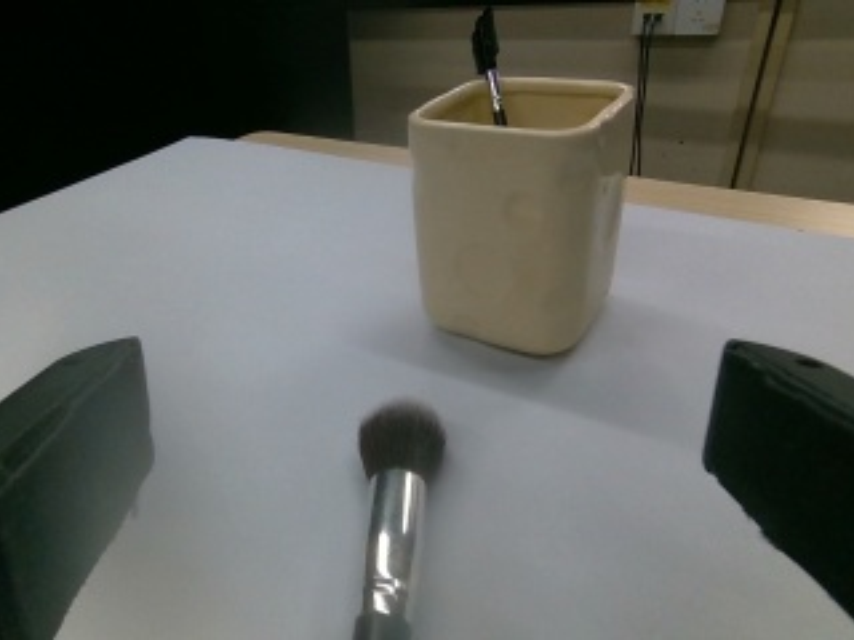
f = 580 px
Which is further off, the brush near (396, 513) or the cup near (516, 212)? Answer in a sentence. Given the brush near (396, 513) and the cup near (516, 212), the farther one from the lens is the cup.
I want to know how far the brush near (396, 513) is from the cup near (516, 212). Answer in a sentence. The vector from the brush near (396, 513) to the cup near (516, 212) has a length of 4.9 inches.
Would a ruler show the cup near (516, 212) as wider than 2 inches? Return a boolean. True
